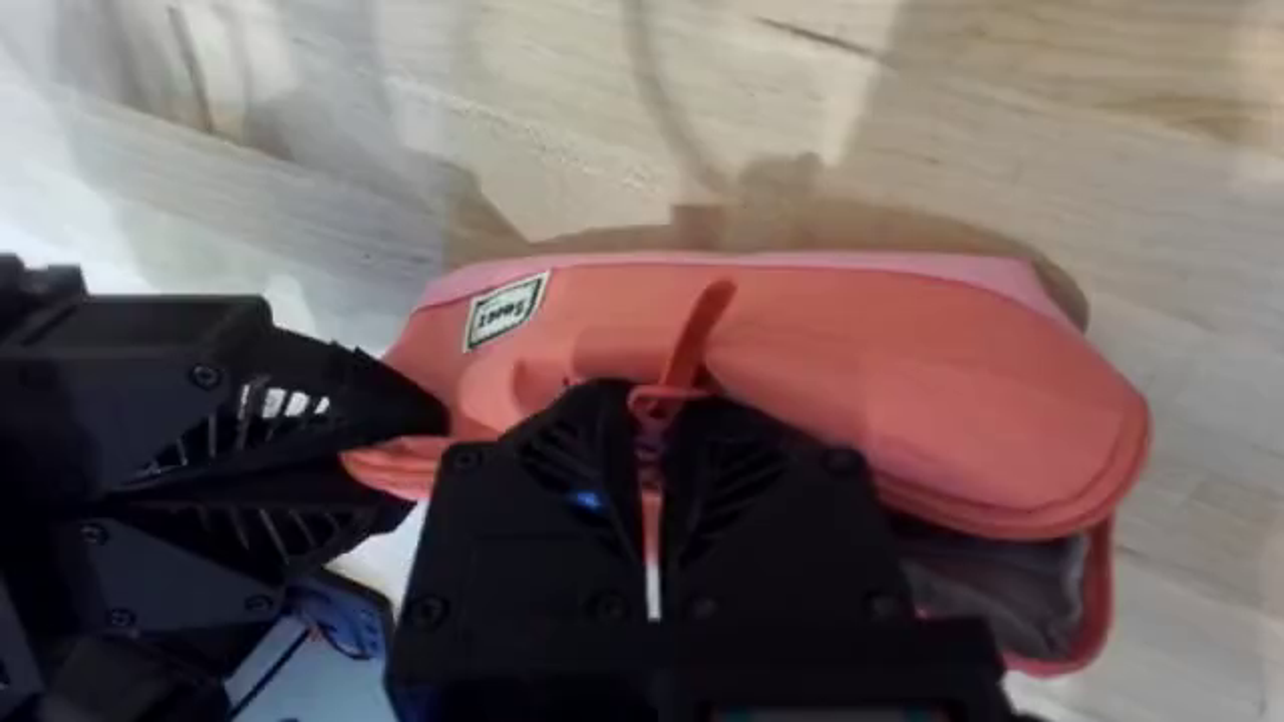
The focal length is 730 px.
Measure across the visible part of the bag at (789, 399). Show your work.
True size: about 22.1 cm
Edges: (423, 296), (1122, 494)
Size in pixels = sqrt((1122 - 423)^2 + (494 - 296)^2) = 727 px
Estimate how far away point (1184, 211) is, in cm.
18.3
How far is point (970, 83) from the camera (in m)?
0.182
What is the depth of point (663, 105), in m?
0.213
